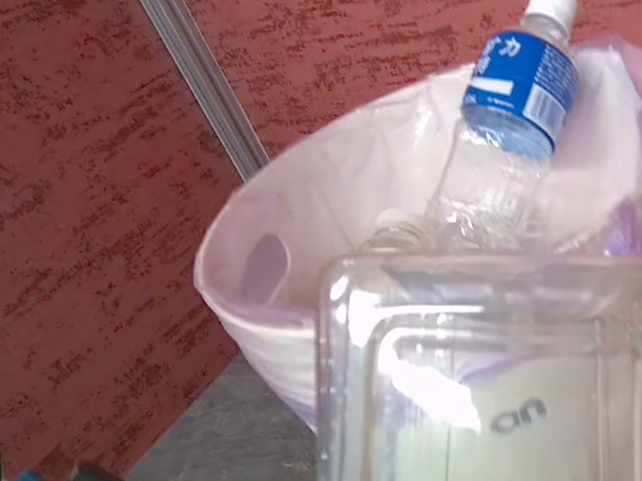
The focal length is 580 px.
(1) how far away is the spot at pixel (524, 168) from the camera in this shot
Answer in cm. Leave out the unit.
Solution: 40.1
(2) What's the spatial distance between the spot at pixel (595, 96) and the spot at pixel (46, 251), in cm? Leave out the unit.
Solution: 63.7
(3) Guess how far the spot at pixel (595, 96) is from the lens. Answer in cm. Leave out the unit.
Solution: 34.4
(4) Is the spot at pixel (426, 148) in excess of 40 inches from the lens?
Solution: nope
